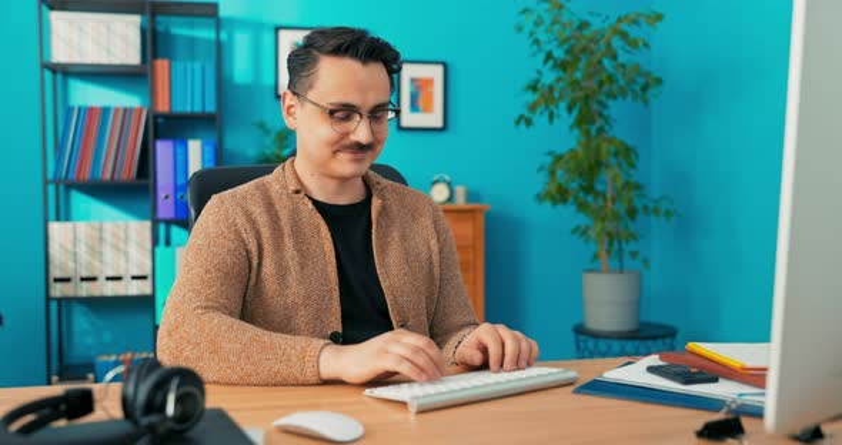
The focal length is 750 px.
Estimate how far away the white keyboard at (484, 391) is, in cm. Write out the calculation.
Edges: (390, 400), (575, 372)
Physical span ~ 25.4 cm
Span in pixels = sqrt((575 - 390)**2 + (400 - 372)**2) = 187 px
Depth = focal length * physical span / span in pixels = 750 * 25.4 / 187 = 101.9 cm
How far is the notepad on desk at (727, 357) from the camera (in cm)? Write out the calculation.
Edges: (684, 349), (770, 350)
Physical span ~ 13.0 cm
Span in pixels = sqrt((770 - 684)**2 + (350 - 349)**2) = 86 px
Depth = focal length * physical span / span in pixels = 750 * 13.0 / 86 = 113.4 cm
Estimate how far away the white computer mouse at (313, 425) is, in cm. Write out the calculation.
Edges: (279, 418), (364, 435)
Physical span ~ 9.5 cm
Span in pixels = sqrt((364 - 279)**2 + (435 - 418)**2) = 87 px
Depth = focal length * physical span / span in pixels = 750 * 9.5 / 87 = 81.9 cm
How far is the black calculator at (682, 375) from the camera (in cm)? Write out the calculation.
Edges: (646, 367), (719, 378)
Physical span ~ 10.7 cm
Span in pixels = sqrt((719 - 646)**2 + (378 - 367)**2) = 74 px
Depth = focal length * physical span / span in pixels = 750 * 10.7 / 74 = 108.4 cm
